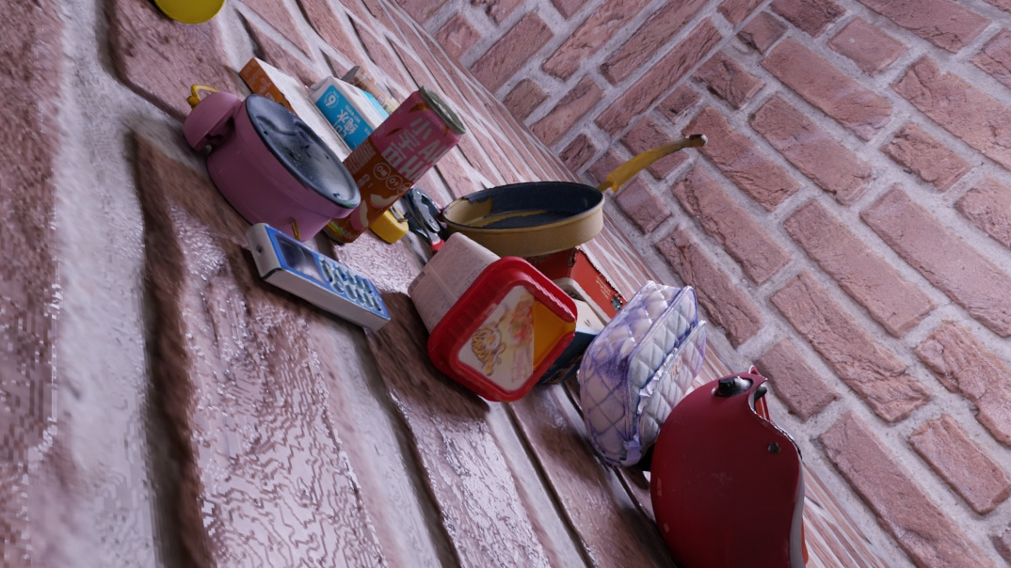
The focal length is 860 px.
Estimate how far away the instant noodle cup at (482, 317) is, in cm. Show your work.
Endpoints: (423, 268), (548, 369)
Actual size ≈ 14.3 cm
Size in the image = √((548 - 423)² + (369 - 268)²) = 161 px
Depth = focal length × actual size / size in the image = 860 × 14.3 / 161 = 76.4 cm
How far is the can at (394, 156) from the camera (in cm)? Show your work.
Endpoints: (323, 231), (452, 109)
Actual size ≈ 15.3 cm
Size in the image = √((452 - 323)² + (231 - 109)²) = 178 px
Depth = focal length × actual size / size in the image = 860 × 15.3 / 178 = 73.9 cm
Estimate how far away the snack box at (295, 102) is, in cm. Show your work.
Endpoints: (242, 67), (351, 151)
Actual size ≈ 14.1 cm
Size in the image = √((351 - 242)² + (151 - 67)²) = 138 px
Depth = focal length × actual size / size in the image = 860 × 14.1 / 138 = 87.9 cm
